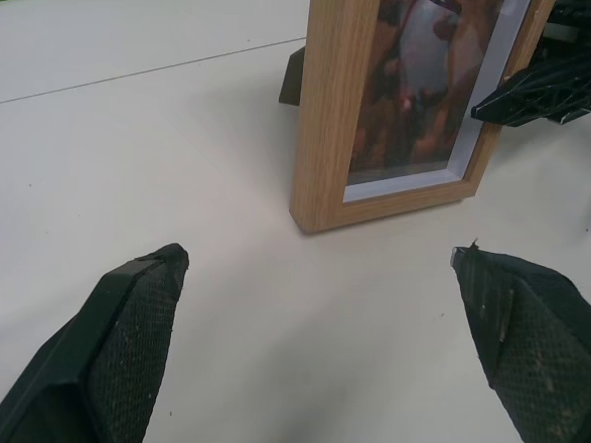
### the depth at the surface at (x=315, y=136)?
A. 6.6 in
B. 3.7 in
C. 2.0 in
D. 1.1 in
A.

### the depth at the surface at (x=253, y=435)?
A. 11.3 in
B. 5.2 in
B.

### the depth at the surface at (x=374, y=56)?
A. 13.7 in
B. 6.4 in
B.

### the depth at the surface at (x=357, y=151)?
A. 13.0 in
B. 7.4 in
B.

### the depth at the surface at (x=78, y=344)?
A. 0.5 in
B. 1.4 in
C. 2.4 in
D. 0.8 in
C.

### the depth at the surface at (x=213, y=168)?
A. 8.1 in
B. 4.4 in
A.

